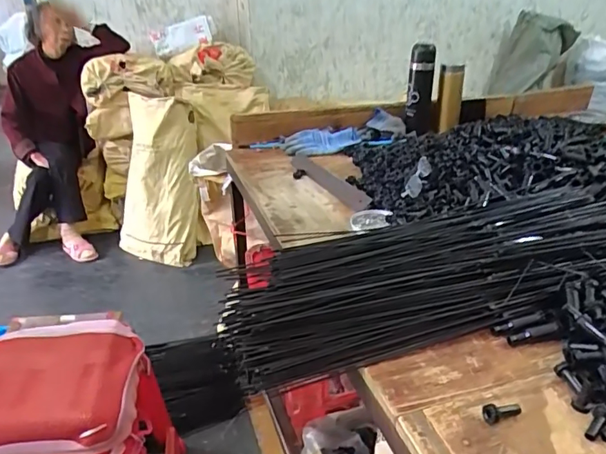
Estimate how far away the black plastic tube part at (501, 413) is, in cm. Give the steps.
Endpoints: (483, 417), (519, 405)
Physical span ≈ 3.8 cm
Apparent span = √((519 - 483)² + (417 - 405)²) = 38 px
Focal length ≈ 500 px
Depth = focal length · physical span / apparent span = 500 · 3.8 / 38 = 50.0 cm
